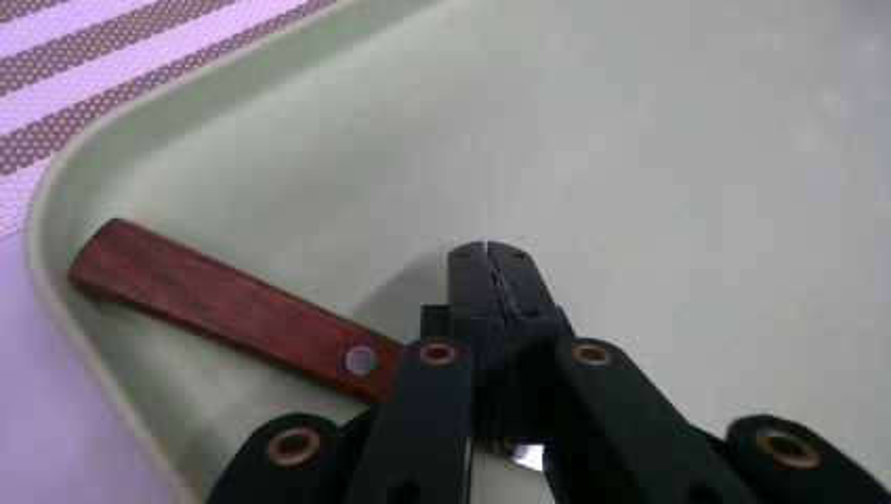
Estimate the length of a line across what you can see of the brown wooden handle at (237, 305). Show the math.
True size ≈ 1.5 cm
Endpoints: (223, 343), (249, 277)
Size in the image = √((249 − 223)² + (343 − 277)²) = 71 px
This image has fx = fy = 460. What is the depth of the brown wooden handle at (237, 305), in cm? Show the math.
Distance from the camera = focal length × true size / size in the image = 460 × 1.5 / 71 = 9.7 cm
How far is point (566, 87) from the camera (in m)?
0.149
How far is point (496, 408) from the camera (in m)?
0.079
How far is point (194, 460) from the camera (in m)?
0.088
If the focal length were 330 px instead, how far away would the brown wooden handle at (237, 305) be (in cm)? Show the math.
Distance from the camera = focal length × true size / size in the image = 330 × 1.5 / 71 = 7.0 cm
